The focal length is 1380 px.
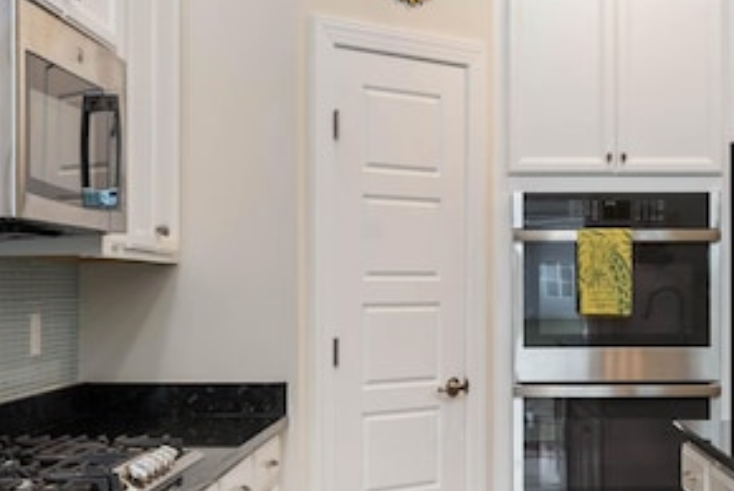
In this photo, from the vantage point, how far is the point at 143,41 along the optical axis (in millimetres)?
3755

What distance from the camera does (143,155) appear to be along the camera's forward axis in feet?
12.2

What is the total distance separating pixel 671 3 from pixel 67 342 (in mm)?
2302

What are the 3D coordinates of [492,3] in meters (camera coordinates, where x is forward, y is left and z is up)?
(4.77, -0.43, 0.82)

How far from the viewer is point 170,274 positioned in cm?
429

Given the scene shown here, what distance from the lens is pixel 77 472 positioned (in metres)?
2.61

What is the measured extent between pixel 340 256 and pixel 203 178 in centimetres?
48

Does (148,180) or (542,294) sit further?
(542,294)

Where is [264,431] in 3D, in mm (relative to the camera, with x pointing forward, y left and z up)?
(3765, 276, -505)

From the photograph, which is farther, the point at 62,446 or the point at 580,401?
the point at 580,401

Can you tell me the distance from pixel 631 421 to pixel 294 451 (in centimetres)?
121

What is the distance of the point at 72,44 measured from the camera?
2790mm

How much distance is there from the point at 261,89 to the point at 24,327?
3.41 feet

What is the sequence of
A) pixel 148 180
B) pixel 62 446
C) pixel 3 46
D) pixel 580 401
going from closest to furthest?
1. pixel 3 46
2. pixel 62 446
3. pixel 148 180
4. pixel 580 401

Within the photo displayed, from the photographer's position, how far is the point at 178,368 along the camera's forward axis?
4.29 m

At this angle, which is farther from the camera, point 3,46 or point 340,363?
point 340,363

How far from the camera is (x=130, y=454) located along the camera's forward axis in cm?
294

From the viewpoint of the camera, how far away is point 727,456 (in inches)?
108

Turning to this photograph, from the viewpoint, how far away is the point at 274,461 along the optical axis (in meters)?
3.98

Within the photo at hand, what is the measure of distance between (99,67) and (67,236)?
364mm

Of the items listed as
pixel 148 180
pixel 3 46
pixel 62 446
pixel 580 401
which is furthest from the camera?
pixel 580 401

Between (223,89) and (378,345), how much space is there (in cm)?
92

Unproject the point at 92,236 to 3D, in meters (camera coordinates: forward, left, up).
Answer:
(3.10, 0.59, 0.02)
